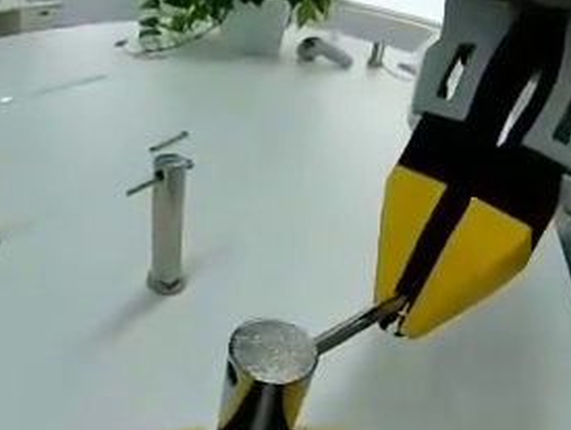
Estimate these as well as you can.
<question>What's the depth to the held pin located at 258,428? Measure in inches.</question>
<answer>Its depth is about 3.8 in.</answer>
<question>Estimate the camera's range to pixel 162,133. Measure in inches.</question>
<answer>Roughly 15.0 in from the viewpoint.</answer>
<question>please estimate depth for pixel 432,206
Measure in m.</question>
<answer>The depth is 0.128 m.</answer>
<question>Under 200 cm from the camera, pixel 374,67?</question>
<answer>Yes.</answer>
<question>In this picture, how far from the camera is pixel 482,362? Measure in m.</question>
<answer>Pixel 482,362 sits about 0.191 m away.</answer>
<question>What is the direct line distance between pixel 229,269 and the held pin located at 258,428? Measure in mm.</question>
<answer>I'd say 129 mm.</answer>
